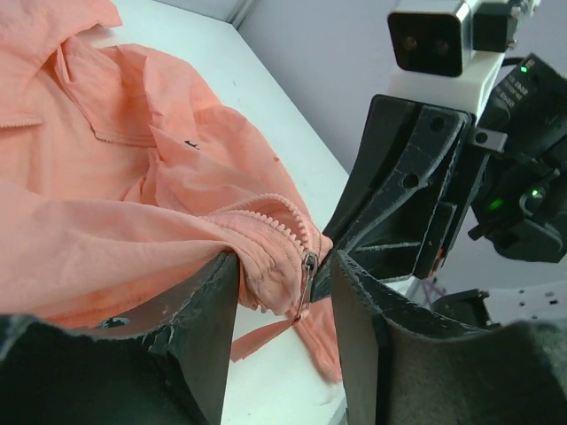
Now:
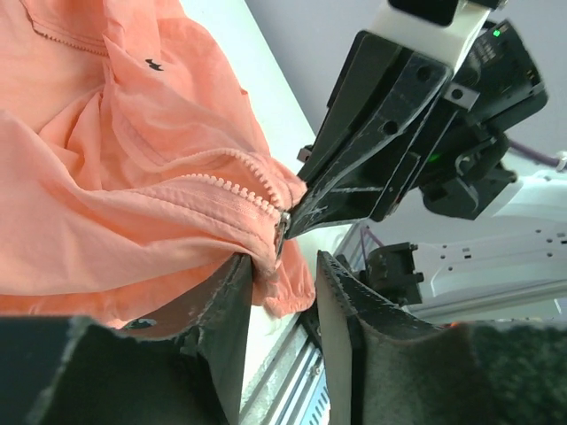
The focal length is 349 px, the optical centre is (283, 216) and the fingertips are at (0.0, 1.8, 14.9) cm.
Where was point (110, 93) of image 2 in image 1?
[155, 170]
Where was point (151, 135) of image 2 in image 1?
[188, 197]
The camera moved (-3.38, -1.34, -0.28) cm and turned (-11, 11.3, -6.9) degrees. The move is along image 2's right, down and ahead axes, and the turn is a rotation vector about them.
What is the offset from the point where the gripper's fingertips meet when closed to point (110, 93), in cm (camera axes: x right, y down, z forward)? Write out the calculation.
Match in image 1: (155, 170)
Lens distortion: small
Corrected for the turn = (155, 170) rotated by (11, -11.3, 6.9) degrees = (72, 68)
Disparity in x = 72 - 110 = -38 px
Pixels from centre = 72 - 283 = -211 px
Depth = (focal length * move right - pixels from centre * move ahead) / disparity = (349 * (-3.38) - (-211) * (-0.28)) / (-38) = (-1179.62 - 59.08) / (-38) = -1238.7 / (-38) = 32.6 cm
Right of the camera: about -16.4 cm
Down from the camera: about -11.6 cm
Offset = (right, down, depth) - fingertips = (-16.4, -11.6, 32.6) - (0.0, 1.8, 14.9) = (-16.4, -13.4, 17.7) cm
Is that point where the fingertips would close? no
